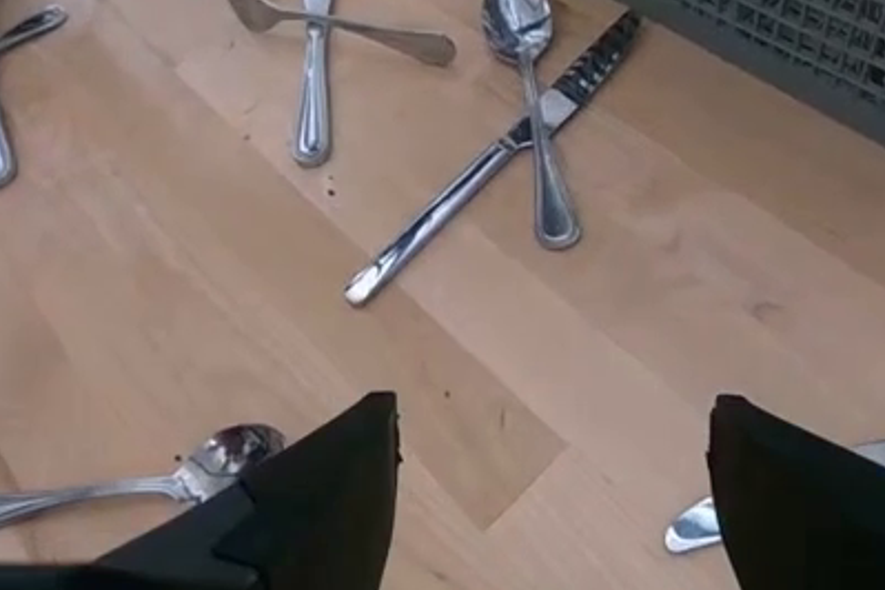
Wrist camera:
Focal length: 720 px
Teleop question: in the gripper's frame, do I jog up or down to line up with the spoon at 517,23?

In the end effector's frame, pointing straight at the spoon at 517,23 requires the gripper to move up.

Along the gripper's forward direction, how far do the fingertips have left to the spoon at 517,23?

The approach-axis offset between the TCP and the spoon at 517,23 is 0.324 meters.

